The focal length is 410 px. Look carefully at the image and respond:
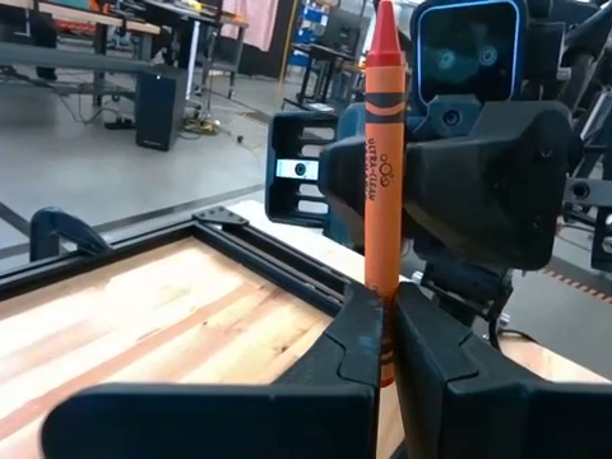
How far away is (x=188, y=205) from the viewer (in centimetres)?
267.9

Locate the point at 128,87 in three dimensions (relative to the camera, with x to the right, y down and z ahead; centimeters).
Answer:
(-162.2, -130.9, 397.6)

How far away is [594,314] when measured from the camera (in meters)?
2.60

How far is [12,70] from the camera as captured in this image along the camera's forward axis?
350.3 cm

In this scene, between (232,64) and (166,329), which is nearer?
(166,329)

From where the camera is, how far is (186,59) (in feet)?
13.64

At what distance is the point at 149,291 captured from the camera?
48.0 cm

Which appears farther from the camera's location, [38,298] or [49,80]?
[49,80]

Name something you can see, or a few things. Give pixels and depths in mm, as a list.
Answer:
- orange crayon [381,191]: 91 mm

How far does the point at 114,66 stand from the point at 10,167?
1.25 m

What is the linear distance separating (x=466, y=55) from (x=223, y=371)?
13.48 inches

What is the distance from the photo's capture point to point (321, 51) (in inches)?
218.41

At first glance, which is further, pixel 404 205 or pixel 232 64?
pixel 232 64

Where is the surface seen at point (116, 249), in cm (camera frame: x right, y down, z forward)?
(-21.8, 2.3, 50.3)

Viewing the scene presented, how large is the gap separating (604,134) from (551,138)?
0.109 ft

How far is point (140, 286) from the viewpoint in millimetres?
484

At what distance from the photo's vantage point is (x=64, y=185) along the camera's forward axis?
2525 mm

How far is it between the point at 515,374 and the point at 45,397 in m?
0.38
